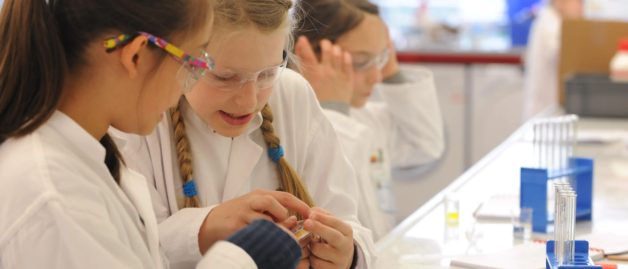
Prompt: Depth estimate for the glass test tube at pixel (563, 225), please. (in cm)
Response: That's 140.2 centimeters.

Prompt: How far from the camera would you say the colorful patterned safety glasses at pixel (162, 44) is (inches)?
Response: I'd say 49.1 inches.

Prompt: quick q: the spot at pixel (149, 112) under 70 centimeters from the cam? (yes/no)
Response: No

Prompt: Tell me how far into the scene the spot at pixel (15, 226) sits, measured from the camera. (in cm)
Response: Close to 113.9 centimeters.

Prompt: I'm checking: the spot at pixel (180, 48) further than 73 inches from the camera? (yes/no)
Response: No

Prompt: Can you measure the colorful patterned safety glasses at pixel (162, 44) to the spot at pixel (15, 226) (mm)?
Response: Estimated: 306 millimeters.

